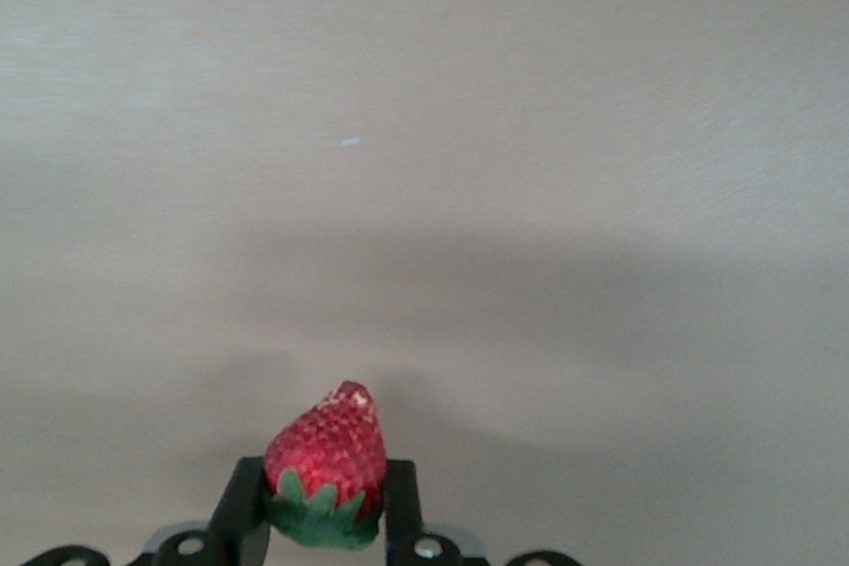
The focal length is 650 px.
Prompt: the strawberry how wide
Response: 2.7cm

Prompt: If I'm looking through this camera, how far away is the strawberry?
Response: 13.6cm

